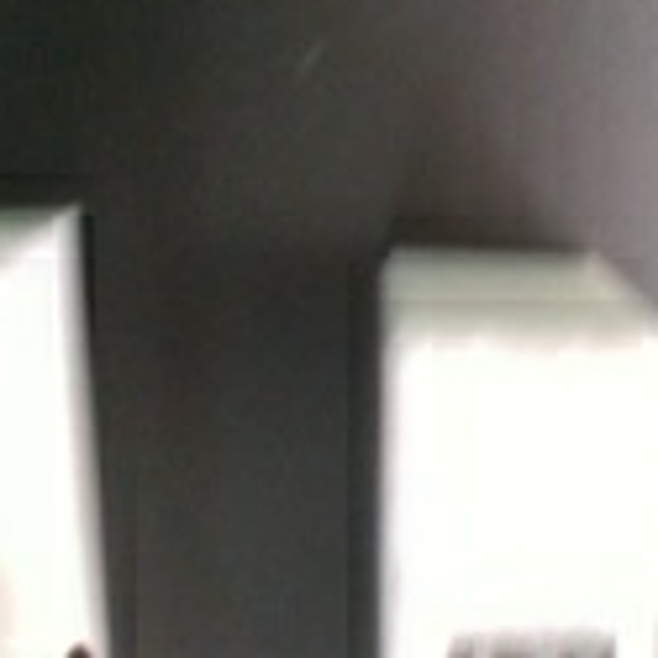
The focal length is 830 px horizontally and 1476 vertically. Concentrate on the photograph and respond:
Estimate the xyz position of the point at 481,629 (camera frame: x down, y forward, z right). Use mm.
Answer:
(19, 95, 18)

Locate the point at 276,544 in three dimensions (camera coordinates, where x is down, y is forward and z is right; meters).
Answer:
(0.018, 0.124, -0.008)

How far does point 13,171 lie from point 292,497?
4.6 cm

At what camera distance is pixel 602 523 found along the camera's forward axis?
93mm

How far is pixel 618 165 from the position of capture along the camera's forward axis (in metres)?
0.116

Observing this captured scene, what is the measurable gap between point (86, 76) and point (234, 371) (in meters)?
0.030

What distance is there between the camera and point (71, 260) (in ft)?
0.393

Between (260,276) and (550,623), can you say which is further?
(260,276)

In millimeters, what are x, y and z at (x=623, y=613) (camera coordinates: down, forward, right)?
(18, 94, 34)

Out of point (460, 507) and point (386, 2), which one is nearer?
point (460, 507)

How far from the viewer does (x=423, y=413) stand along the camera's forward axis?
0.092 m

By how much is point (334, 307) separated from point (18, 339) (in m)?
0.041

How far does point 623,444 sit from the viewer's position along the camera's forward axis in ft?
0.299

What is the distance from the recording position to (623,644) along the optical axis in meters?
0.094

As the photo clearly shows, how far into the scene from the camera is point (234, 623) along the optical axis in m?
0.126

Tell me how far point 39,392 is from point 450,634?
0.055m

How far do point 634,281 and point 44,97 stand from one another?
8.5 centimetres

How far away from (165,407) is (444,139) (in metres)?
0.046

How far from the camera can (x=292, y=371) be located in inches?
4.78

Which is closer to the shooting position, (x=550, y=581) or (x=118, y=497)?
(x=550, y=581)

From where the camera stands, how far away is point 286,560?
12.5cm
